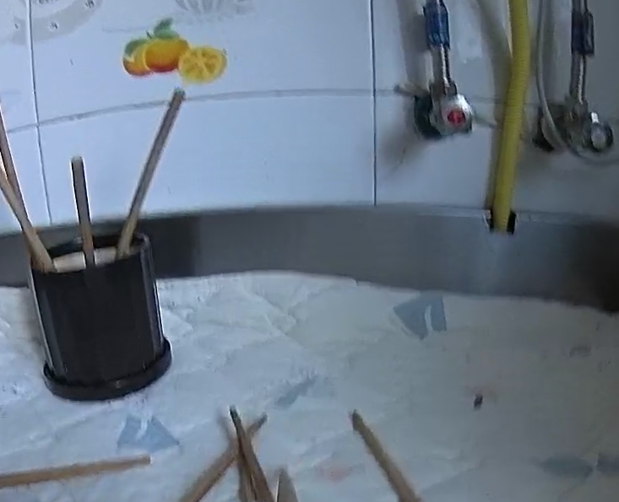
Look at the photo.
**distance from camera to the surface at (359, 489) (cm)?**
It's 27.2 centimetres away.

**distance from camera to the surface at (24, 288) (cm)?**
It's 48.3 centimetres away.

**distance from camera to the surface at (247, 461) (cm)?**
It's 29.8 centimetres away.

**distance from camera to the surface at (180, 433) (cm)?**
It's 32.8 centimetres away.

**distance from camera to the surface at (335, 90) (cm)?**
It's 47.1 centimetres away.

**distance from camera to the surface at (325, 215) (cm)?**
It's 47.6 centimetres away.

